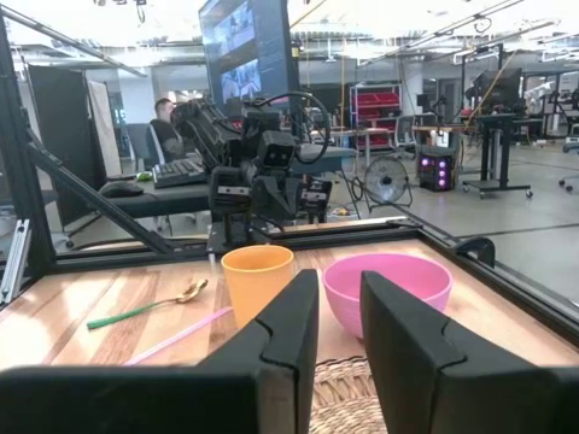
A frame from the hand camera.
From the viewpoint of this photo, point (492, 116) is 4.48 m away.
From the viewpoint of this photo, point (474, 193) is 4.83 m away.
From the viewpoint of this photo, point (381, 35) is 5.35 m away.
From the viewpoint of this photo, point (461, 298) is 0.54 m away.
From the viewpoint of this photo, point (250, 194) is 0.60 m away.
From the viewpoint of this photo, point (566, 82) is 5.42 m away.
Measured in 3D, the distance from point (566, 82) to point (474, 193) is 2.36 m.
